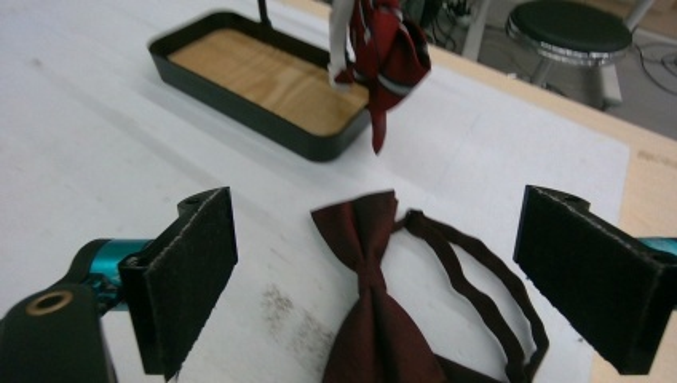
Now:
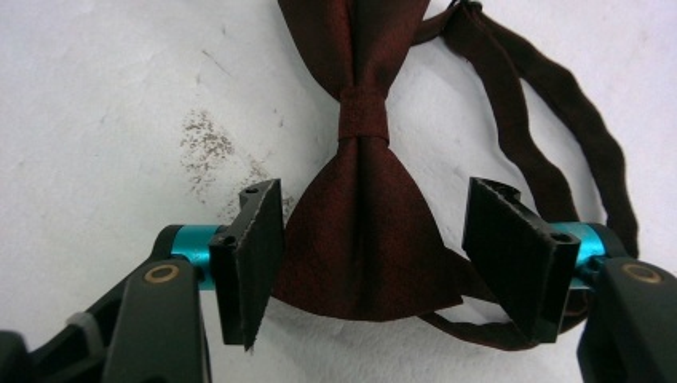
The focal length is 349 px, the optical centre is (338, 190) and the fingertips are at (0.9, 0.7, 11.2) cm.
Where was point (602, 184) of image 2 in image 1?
[519, 302]
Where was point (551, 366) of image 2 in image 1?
out of view
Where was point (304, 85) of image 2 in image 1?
[331, 263]
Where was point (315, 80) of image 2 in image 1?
[339, 259]
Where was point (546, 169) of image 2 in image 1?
[482, 296]
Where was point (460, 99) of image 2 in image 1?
[423, 261]
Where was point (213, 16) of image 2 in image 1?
[275, 229]
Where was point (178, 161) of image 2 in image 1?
[260, 316]
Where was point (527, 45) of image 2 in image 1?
[453, 228]
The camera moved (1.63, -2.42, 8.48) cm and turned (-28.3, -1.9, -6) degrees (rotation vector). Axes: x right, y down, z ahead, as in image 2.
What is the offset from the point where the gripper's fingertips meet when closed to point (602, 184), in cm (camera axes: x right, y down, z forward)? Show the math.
In image 1: (519, 302)
Lens distortion: small
With the camera's turn undone = (519, 302) rotated by (28.3, 1.9, 6) degrees = (522, 144)
Parallax in x = 522 − 602 = -80 px
Pixels from centre = 522 − 338 = 184 px
Depth = (focal length × move right − pixels from centre × move ahead) / parallax = (349 × 1.63 − 184 × 8.48) / (-80) = (568.87 − 1560.32) / (-80) = -991.45 / (-80) = 12.4 cm
Right of the camera = (x − centre x) × depth / focal length = (602 − 338) × 12.4 / 349 = 9.4 cm
Down from the camera = (y − centre y) × depth / focal length = (184 − 190) × 12.4 / 349 = -0.2 cm
From the fingertips = (right, down, depth) − fingertips = (9.4, -0.2, 12.4) − (0.9, 0.7, 11.2) = (8.5, -0.9, 1.2) cm
Would closing now pinch that exact spot? no
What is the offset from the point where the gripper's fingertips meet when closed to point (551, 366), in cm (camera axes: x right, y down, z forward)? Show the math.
In image 1: out of view, so can't triangulate
Depth ≈ 11.9 cm
Right of the camera ≈ 7.4 cm
Down from the camera ≈ 6.1 cm
From the fingertips = (right, down, depth) − fingertips = (7.4, 6.1, 11.9) − (0.9, 0.7, 11.2) = (6.5, 5.4, 0.7) cm
Would closing now pinch that exact spot? no
